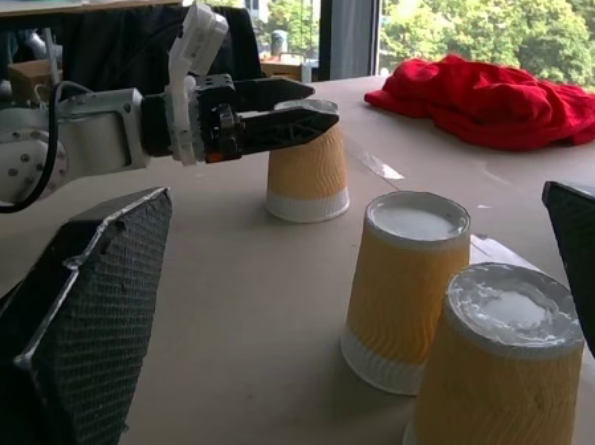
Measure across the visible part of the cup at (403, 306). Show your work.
Physical span ≈ 10.2 cm
Edges: (387, 391), (425, 194)
Apparent span = √((425 − 387)² + (391 − 194)²) = 201 px
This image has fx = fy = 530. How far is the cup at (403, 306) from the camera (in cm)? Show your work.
Depth = focal length × physical span / apparent span = 530 × 10.2 / 201 = 26.9 cm
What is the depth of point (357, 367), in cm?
27.3
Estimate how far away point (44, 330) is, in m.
0.06
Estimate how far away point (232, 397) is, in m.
0.26
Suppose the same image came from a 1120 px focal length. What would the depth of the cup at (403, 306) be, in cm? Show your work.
Depth = focal length × physical span / apparent span = 1120 × 10.2 / 201 = 56.8 cm
